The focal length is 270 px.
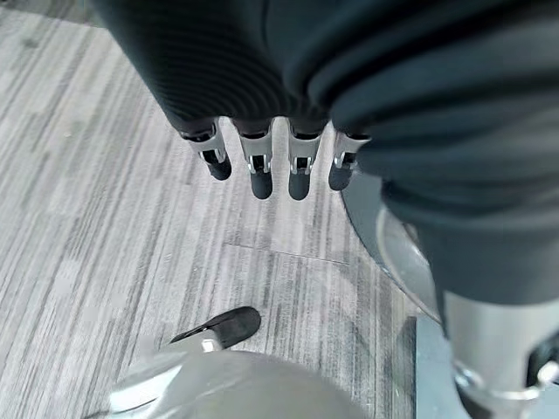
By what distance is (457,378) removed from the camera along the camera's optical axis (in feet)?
0.29

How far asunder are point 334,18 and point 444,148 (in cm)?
3.2

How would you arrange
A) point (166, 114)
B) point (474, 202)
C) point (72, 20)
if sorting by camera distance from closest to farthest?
point (474, 202) → point (166, 114) → point (72, 20)

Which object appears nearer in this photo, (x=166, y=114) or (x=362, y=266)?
(x=166, y=114)

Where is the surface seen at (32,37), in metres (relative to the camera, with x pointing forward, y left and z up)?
(0.610, 0.581, 0.431)

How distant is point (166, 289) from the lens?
51.7cm

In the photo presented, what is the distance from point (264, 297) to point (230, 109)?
50.2 cm

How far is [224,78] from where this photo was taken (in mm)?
70

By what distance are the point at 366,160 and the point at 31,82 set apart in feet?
2.68

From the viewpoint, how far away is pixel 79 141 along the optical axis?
56.6 cm

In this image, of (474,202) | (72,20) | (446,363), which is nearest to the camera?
(474,202)

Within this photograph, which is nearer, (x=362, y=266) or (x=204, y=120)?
(x=204, y=120)

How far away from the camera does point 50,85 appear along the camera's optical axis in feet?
1.93

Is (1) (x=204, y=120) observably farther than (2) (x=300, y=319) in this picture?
No

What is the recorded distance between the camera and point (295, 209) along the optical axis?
24.64 inches

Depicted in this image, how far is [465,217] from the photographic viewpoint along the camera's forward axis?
0.06 metres

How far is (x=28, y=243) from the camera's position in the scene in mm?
488

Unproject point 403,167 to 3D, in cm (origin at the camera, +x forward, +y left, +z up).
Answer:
(6.5, -2.8, 1.4)

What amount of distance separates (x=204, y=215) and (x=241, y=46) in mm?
541

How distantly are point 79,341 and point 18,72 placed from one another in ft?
1.94

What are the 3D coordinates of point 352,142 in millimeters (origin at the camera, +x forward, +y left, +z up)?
(113, -28, 34)

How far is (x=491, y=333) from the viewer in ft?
0.24

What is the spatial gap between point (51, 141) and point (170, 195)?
0.26 metres
